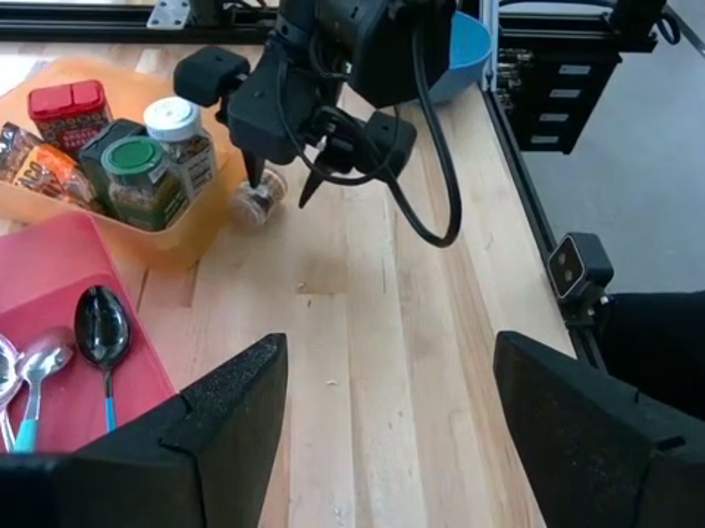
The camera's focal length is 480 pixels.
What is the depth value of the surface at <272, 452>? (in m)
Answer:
I'd say 0.092 metres.
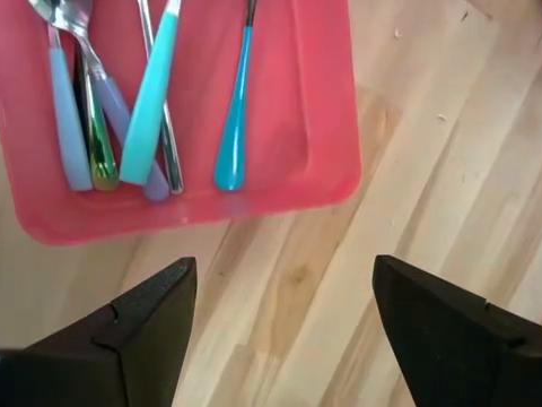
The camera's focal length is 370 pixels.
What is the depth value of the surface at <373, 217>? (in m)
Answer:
I'd say 0.292 metres.
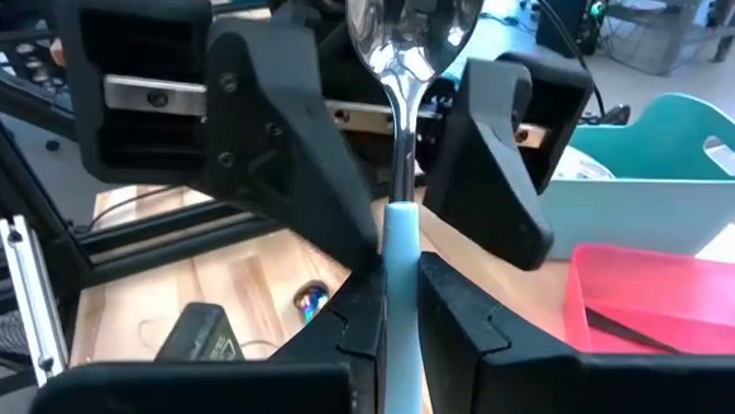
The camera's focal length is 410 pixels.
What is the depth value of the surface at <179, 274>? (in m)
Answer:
I'd say 0.454 metres.
